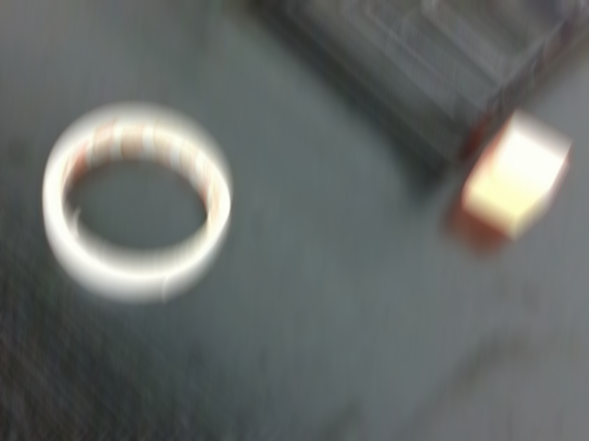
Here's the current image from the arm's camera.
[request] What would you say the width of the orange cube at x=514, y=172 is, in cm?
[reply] 4.0
